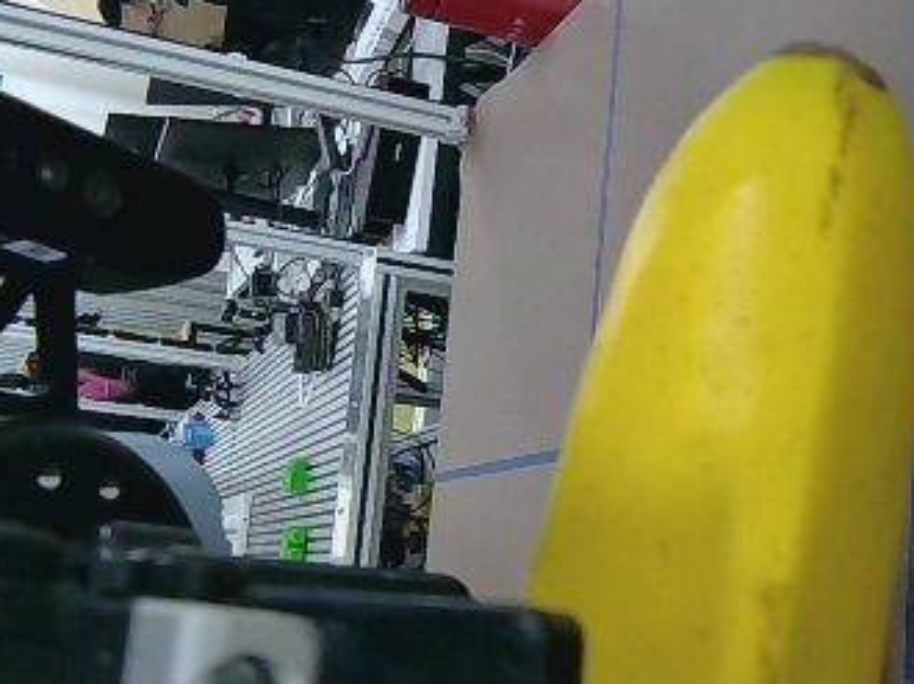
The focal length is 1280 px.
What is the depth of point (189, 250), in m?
0.266
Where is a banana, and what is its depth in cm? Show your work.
Pixel: (721, 541)
Edges: (545, 536), (896, 584)
Span in pixels = √((896 − 545)² + (584 − 536)²) = 354 px
Physical span ≈ 3.9 cm
Depth = focal length × physical span / span in pixels = 1280 × 3.9 / 354 = 14.1 cm
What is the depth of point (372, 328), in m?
1.933
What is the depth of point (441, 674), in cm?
10.5
